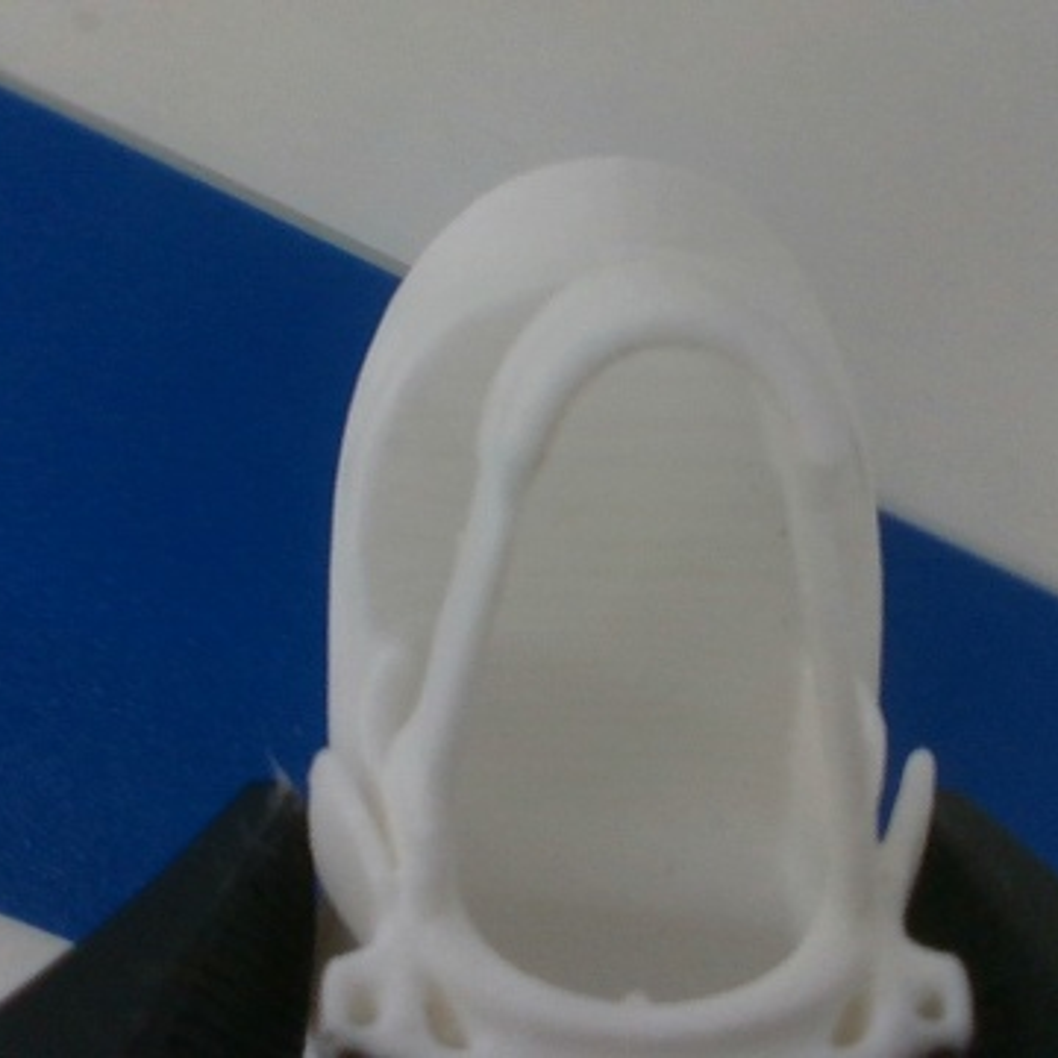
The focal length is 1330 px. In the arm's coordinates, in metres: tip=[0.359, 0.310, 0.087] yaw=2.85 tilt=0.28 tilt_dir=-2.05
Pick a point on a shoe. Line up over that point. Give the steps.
Shoe: pixel (612, 630)
Going straight down, the gripper lands at: (591, 880)
Gap right in the image ≈ 0.003 m
Gap up in the image ≈ 0.021 m
Image right, in the arm's axes = (cos(yaw), sin(yaw)) = (cos(2.85), sin(2.85)) = (-0.958, 0.287)
Image up, in the arm's axes = (-sin(yaw), cos(yaw)) = (-0.287, -0.958)
Move = gap right × image right + gap up × image up = 0.003 × (-0.958, 0.287) + 0.021 × (-0.287, -0.958) = (-0.009, -0.019) m
Goal = tip + move = (0.359, 0.310) + (-0.009, -0.019) = (0.350, 0.291) m
Distance to move = √((-0.009)² + (-0.019)²) = 0.021 m
Lined up before the move (within 0.02 m)? 0.021 ≥ 0.02, so no
